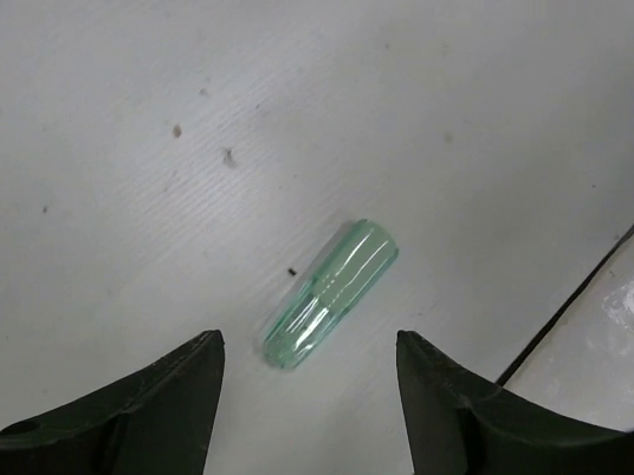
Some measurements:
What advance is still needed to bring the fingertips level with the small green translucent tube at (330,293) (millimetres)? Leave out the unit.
57

